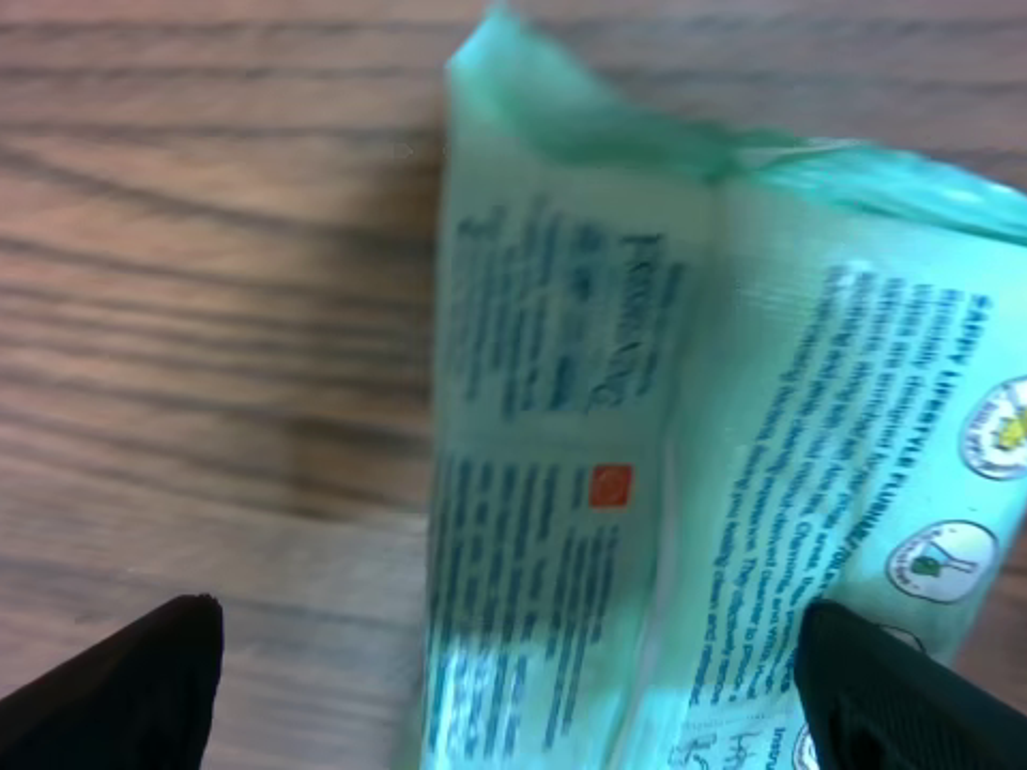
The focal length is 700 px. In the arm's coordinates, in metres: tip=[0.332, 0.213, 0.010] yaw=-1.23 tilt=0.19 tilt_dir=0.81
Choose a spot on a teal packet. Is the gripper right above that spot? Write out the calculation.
Teal packet: pixel (769, 319)
Going straight down, the gripper lands at: (512, 637)
Error right in the image ≈ 0.028 m
Error up in the image ≈ 0.046 m
Image right, in the arm's axes = (cos(yaw), sin(yaw)) = (cos(-1.23), sin(-1.23)) = (0.334, -0.942)
Image up, in the arm's axes = (-sin(yaw), cos(yaw)) = (0.942, 0.334)
Move = error right × image right + error up × image up = 0.028 × (0.334, -0.942) + 0.046 × (0.942, 0.334) = (0.053, -0.011) m
New position = tip + move = (0.332, 0.213) + (0.053, -0.011) = (0.385, 0.202) m
Distance to move = √(0.053² + (-0.011)²) = 0.054 m
Lined up (within 0.02 m)? 0.054 ≥ 0.02, so no
